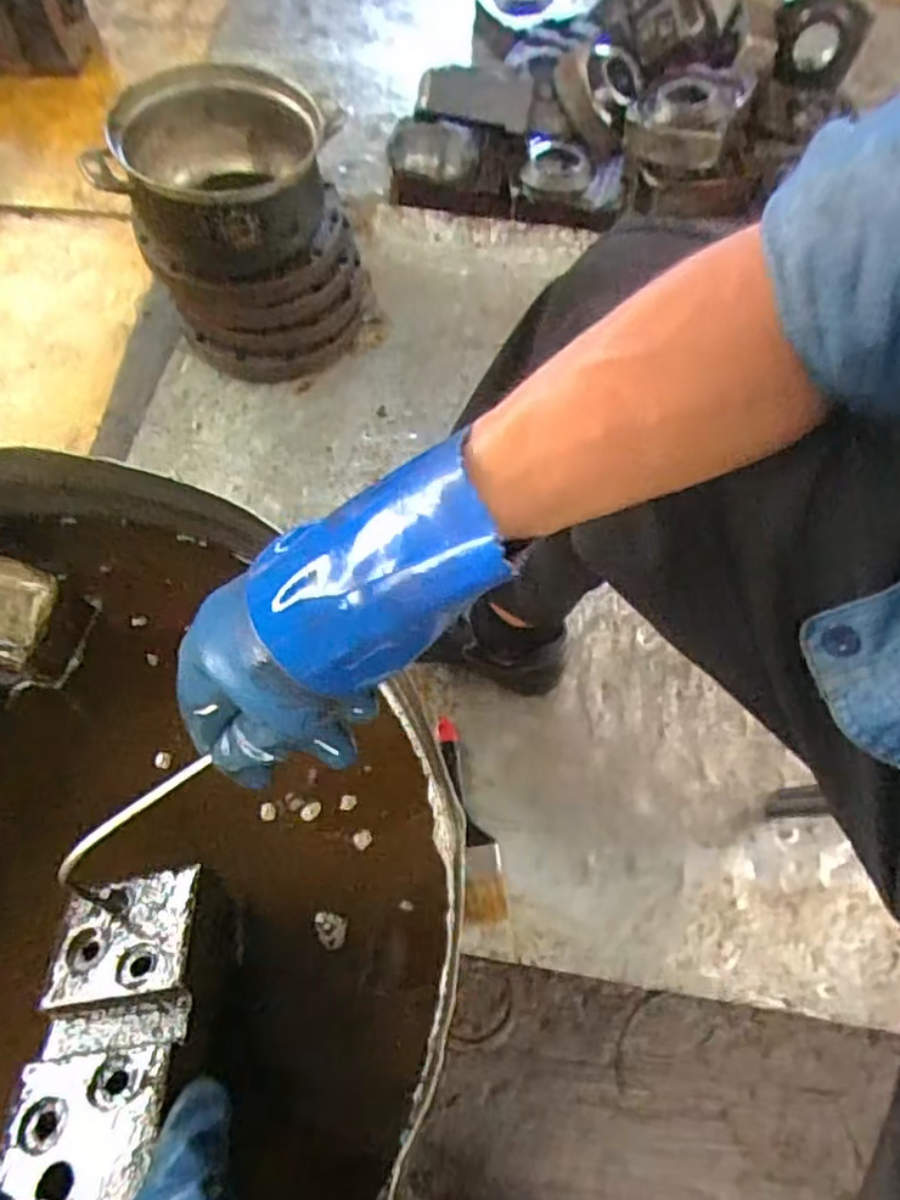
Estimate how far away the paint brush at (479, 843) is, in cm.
77.7
